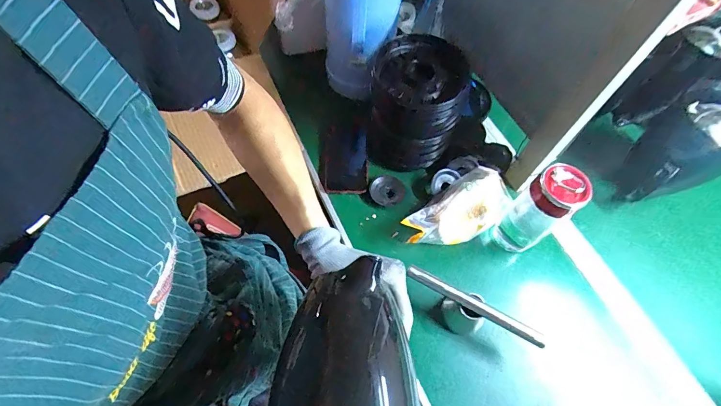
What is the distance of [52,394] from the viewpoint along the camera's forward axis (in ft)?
0.78

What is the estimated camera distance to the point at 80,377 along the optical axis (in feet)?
0.83

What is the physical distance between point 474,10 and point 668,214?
50.4cm

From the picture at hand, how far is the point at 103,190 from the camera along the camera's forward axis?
223mm

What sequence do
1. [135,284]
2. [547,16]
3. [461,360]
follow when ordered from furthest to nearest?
[547,16], [461,360], [135,284]

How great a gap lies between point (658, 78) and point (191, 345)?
92.3 centimetres

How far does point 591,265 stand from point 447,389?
0.31 meters

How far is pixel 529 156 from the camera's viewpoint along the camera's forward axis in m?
0.65

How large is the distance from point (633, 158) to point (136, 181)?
2.679 feet

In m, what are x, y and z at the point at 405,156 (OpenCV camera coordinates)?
(0.083, -0.086, 0.694)

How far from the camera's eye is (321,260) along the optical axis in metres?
0.38

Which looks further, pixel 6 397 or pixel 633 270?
pixel 633 270

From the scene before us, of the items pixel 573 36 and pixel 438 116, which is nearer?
pixel 438 116

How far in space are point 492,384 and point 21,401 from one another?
1.721 feet

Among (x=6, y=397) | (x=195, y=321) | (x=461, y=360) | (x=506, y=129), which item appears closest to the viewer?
(x=6, y=397)

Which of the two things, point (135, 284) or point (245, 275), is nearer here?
point (135, 284)

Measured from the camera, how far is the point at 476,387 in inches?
20.91

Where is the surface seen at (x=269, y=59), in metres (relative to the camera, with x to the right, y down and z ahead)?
(-0.208, -0.326, 0.848)

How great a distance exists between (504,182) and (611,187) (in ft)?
0.66

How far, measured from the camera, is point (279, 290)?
51.4 cm

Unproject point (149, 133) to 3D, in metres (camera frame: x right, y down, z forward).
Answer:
(-0.146, -0.048, 0.256)

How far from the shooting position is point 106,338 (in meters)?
0.26

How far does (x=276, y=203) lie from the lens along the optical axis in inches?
16.49
